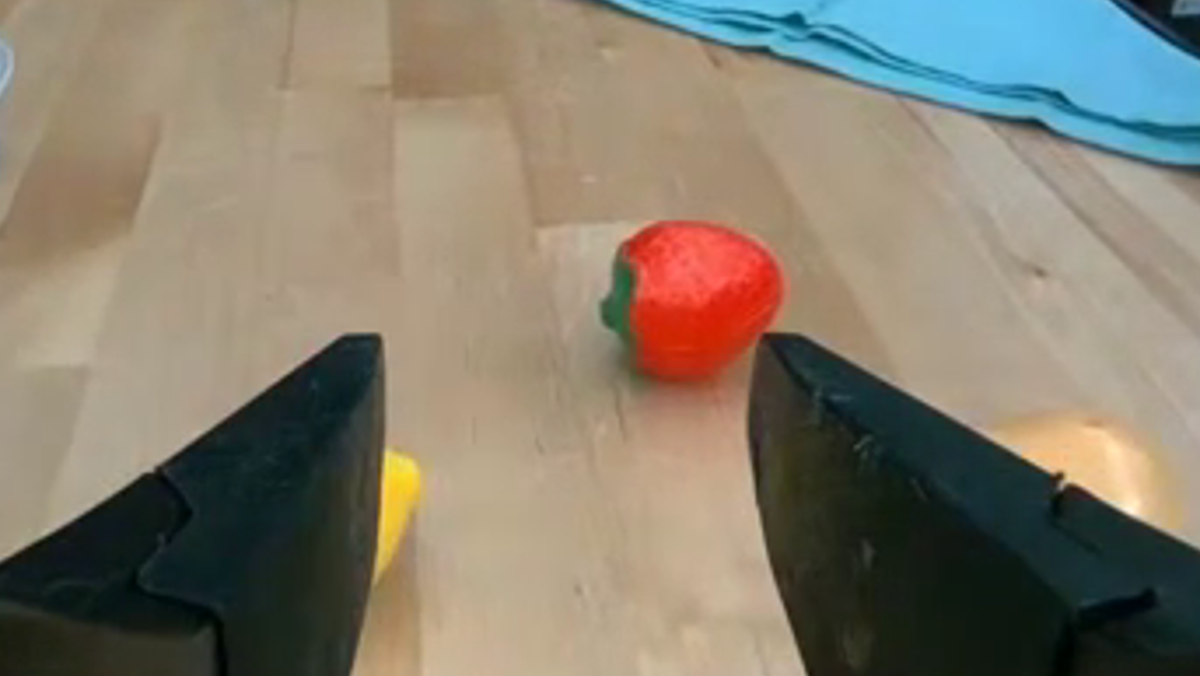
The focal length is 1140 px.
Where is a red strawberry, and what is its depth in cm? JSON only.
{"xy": [690, 299], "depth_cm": 30.1}
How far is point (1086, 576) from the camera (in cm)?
6.2
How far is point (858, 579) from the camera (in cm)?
8.1
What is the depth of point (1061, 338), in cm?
33.6
